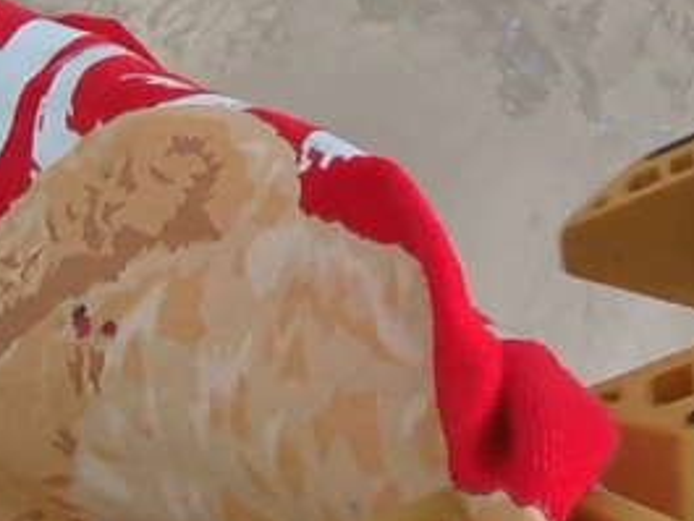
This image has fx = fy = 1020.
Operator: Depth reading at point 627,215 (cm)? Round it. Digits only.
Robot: 27
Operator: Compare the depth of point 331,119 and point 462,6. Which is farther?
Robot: point 462,6
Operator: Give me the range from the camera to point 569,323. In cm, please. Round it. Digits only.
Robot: 46
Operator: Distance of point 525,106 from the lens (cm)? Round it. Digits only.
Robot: 50
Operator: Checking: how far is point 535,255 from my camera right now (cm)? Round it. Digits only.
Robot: 46
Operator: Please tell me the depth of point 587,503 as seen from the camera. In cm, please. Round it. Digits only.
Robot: 8
